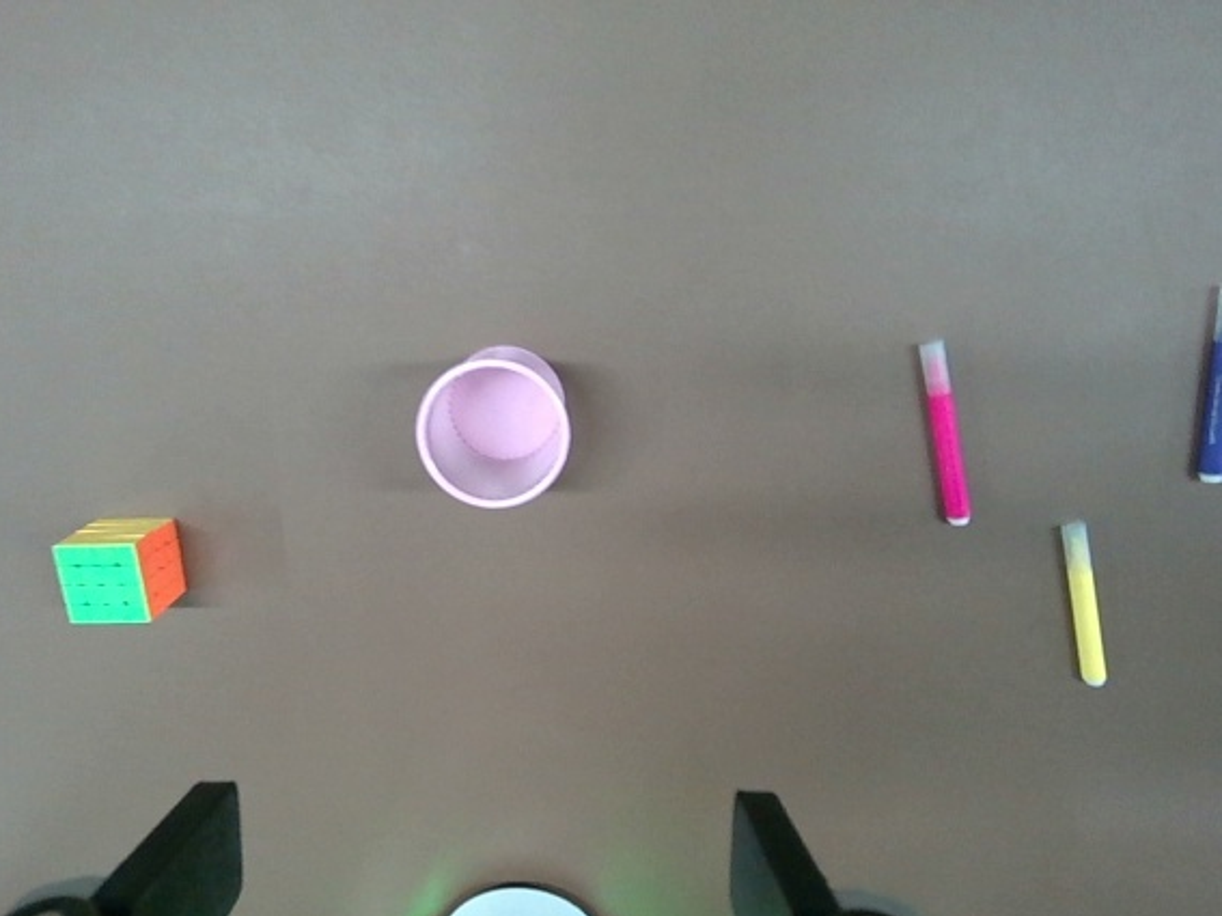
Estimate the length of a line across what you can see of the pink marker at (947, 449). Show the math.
Actual size ~ 13.0 cm
Opposite edges: (931, 341), (959, 524)
Apparent size = sqrt((959 - 931)**2 + (524 - 341)**2) = 185 px
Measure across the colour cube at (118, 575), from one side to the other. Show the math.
Actual size ~ 7.7 cm
Opposite edges: (115, 519), (122, 622)
Apparent size = sqrt((122 - 115)**2 + (622 - 519)**2) = 103 px
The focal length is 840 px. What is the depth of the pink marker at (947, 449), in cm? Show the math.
Distance from the camera = focal length * actual size / apparent size = 840 * 13.0 / 185 = 59.0 cm
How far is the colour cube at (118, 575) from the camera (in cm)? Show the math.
Distance from the camera = focal length * actual size / apparent size = 840 * 7.7 / 103 = 62.8 cm
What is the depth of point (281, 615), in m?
0.645
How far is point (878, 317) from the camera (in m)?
0.556
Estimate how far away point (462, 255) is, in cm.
55.5
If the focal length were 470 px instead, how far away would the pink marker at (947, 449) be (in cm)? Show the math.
Distance from the camera = focal length * actual size / apparent size = 470 * 13.0 / 185 = 33.0 cm
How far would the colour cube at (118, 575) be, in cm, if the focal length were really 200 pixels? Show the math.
Distance from the camera = focal length * actual size / apparent size = 200 * 7.7 / 103 = 15.0 cm
